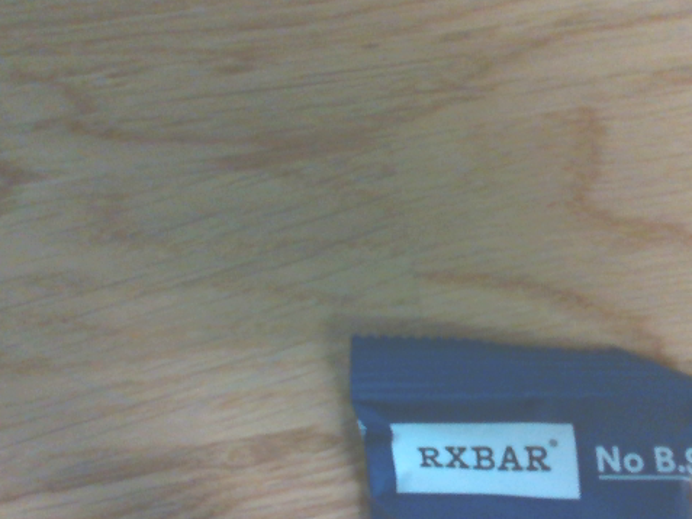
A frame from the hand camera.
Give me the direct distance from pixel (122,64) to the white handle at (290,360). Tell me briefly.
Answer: The camera can't see the white handle from here.
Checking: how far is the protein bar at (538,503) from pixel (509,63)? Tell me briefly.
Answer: The vector from the protein bar at (538,503) to pixel (509,63) has a length of 92 mm.
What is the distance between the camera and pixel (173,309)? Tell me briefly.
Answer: Seen from the camera, pixel (173,309) lies at a depth of 187 mm.
